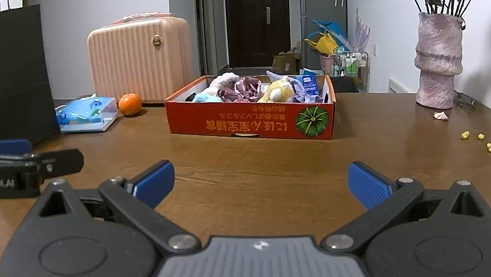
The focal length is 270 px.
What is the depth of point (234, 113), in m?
0.482
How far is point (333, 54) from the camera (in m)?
2.366
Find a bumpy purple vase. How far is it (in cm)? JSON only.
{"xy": [438, 48], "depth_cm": 53.3}
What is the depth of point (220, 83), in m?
0.645
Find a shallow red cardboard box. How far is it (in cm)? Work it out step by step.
Location: (264, 120)
Edge pixels: (165, 107), (335, 107)
Size in pixels = 335 - 165 = 170 px
Actual size ≈ 32.0 cm
Distance from the camera = focal length * actual size / size in pixels = 270 * 32.0 / 170 = 50.8 cm
